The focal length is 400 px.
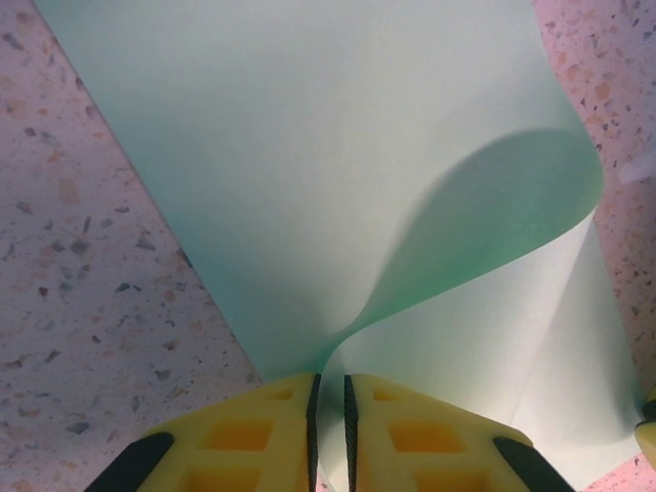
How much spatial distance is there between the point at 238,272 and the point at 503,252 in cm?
6.7

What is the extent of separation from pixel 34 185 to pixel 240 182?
0.040m

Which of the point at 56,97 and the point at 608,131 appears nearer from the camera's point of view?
the point at 56,97

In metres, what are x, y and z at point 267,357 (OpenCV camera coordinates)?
(-0.014, 0.026, 0.094)

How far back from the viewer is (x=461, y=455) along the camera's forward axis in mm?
56

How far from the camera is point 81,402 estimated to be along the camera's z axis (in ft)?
0.284

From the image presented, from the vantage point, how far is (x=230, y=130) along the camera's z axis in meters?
0.083

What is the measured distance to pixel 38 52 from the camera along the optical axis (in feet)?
0.240

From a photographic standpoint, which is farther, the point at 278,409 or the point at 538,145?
the point at 538,145

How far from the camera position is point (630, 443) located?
0.411 ft

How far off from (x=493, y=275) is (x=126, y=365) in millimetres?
91

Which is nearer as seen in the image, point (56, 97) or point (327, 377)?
point (56, 97)

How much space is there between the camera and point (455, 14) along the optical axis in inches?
3.48

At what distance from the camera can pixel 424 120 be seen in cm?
9.1

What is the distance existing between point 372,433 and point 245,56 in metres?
0.074

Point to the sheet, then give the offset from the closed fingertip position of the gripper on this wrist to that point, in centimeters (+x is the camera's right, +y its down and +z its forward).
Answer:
(308, 153), offset (-0.6, -5.4, -0.6)

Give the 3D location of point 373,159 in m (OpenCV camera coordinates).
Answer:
(0.010, -0.019, 0.090)

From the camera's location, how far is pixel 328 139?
0.287 ft
